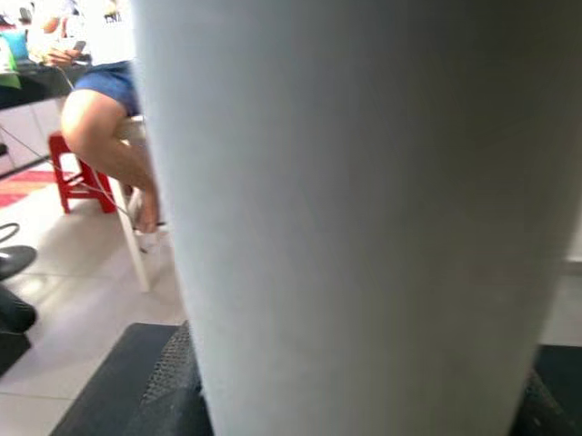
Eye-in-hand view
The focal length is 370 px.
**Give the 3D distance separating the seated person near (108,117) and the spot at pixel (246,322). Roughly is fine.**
1.07 metres

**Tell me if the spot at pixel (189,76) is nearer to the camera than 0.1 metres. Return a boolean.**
True

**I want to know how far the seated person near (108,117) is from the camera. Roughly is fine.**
0.98 metres

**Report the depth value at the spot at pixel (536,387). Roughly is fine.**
0.06 metres

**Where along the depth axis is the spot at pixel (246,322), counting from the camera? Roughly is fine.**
0.06 metres

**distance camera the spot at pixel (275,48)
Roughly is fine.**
0.04 metres

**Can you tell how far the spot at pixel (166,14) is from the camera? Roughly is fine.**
0.04 metres

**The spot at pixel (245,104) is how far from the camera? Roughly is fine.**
0.04 metres

